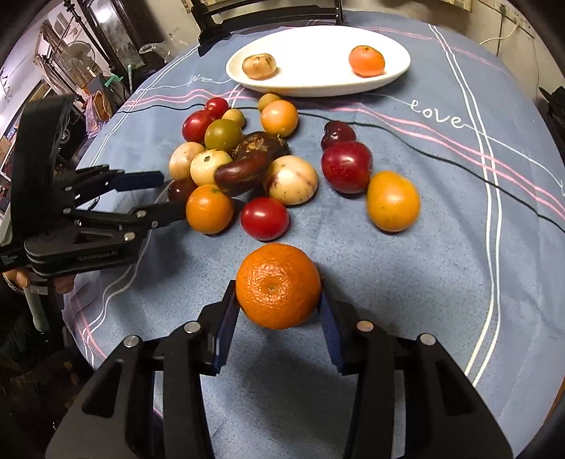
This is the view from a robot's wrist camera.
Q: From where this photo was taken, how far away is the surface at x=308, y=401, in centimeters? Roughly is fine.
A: 11 centimeters, roughly.
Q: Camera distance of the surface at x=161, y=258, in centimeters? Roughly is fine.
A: The depth is 18 centimeters.
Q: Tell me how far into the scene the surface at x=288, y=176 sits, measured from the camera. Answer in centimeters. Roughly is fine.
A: I'd say 15 centimeters.
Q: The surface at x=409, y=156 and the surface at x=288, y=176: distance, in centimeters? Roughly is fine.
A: Roughly 11 centimeters in a straight line.
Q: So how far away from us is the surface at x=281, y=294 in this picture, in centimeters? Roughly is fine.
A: 10 centimeters.
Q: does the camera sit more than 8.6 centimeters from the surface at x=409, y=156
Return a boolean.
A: true
